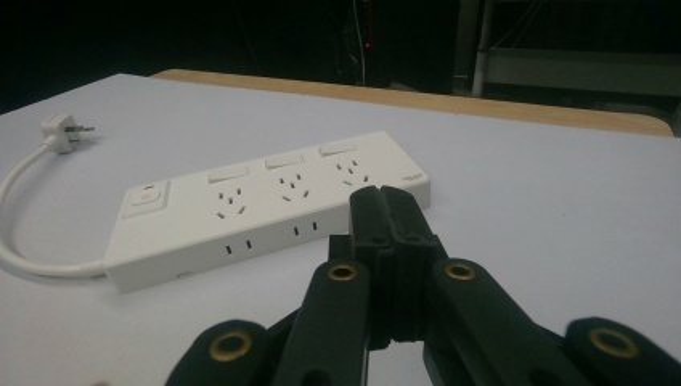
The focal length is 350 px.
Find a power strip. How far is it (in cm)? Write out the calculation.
Pixel: (265, 206)
Edges: (108, 246), (412, 161)
Apparent size = √((412 − 108)² + (246 − 161)²) = 316 px
True size ≈ 21.2 cm
Depth = focal length × true size / apparent size = 350 × 21.2 / 316 = 23.5 cm
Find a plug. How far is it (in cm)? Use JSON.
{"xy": [60, 126], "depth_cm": 36.8}
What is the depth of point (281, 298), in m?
0.20
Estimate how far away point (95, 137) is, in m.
0.41
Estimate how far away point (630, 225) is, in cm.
22.8
